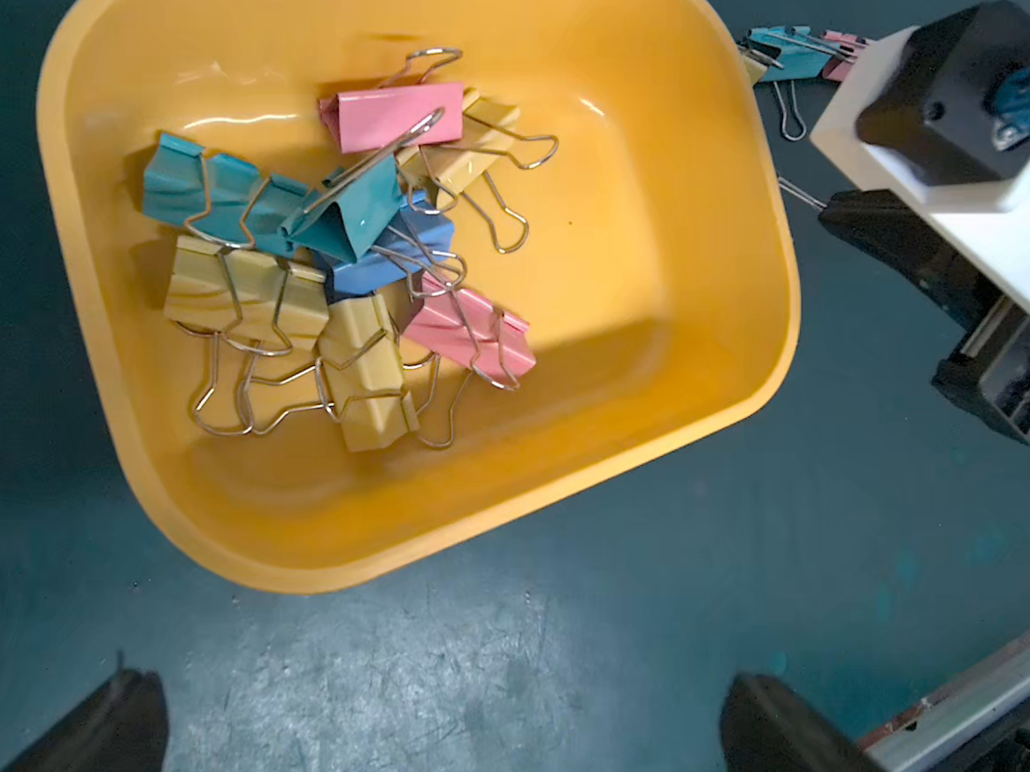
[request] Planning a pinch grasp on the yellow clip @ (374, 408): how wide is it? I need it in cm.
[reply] Looks like 2.8 cm.
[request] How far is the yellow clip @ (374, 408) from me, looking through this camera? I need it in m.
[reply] Maybe 0.209 m.
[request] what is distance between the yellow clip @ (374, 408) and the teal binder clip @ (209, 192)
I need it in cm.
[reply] Straight line: 8.6 cm.
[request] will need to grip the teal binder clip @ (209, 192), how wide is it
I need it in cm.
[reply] Roughly 3.0 cm.
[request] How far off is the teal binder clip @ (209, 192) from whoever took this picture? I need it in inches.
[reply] Maybe 7.7 in.
